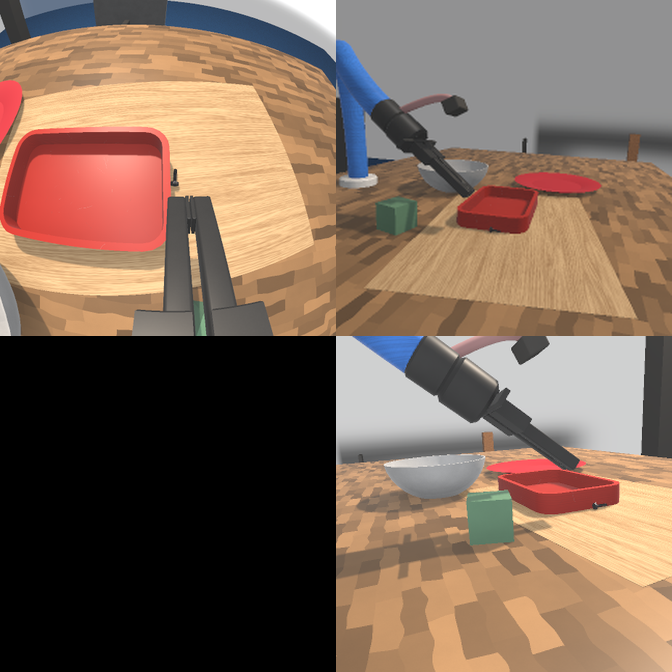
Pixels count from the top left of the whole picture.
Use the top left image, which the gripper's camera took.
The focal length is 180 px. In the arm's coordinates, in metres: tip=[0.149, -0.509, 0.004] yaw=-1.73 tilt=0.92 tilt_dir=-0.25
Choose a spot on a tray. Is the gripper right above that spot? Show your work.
Tray: at (89, 188)
Where the gripper would land, going straight down: (178, 217)
Gap right in the picture ≈ -0.101 m
Gap up in the picture ≈ 0.027 m
Picture right, in the arm's axes = (cos(yaw), sin(yaw)) = (cos(-1.73), sin(-1.73)) = (-0.159, -0.987)
Picture up, in the arm's axes = (-sin(yaw), cos(yaw)) = (0.987, -0.159)
Move = gap right · picture right + gap up · picture up = -0.101 · (-0.159, -0.987) + 0.027 · (0.987, -0.159) = (0.043, 0.095) m
Goal = tip + move = (0.149, -0.509) + (0.043, 0.095) = (0.192, -0.414) m
Length of the move = √(0.043² + 0.095²) = 0.104 m
Lined up (within 0.02 m)? 0.104 ≥ 0.02, so no
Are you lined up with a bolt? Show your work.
Bolt: at (175, 177)
Where the gripper would land, going straight down: (178, 217)
Gap right in the picture ≈ -0.003 m
Gap up in the picture ≈ 0.044 m
Picture right, in the arm's axes = (cos(yaw), sin(yaw)) = (cos(-1.73), sin(-1.73)) = (-0.159, -0.987)
Picture up, in the arm's axes = (-sin(yaw), cos(yaw)) = (0.987, -0.159)
Move = gap right · picture right + gap up · picture up = -0.003 · (-0.159, -0.987) + 0.044 · (0.987, -0.159) = (0.044, -0.004) m
Goal = tip + move = (0.149, -0.509) + (0.044, -0.004) = (0.193, -0.513) m
Length of the move = √(0.044² + (-0.004)²) = 0.044 m
Lined up (within 0.02 m)? 0.044 ≥ 0.02, so no
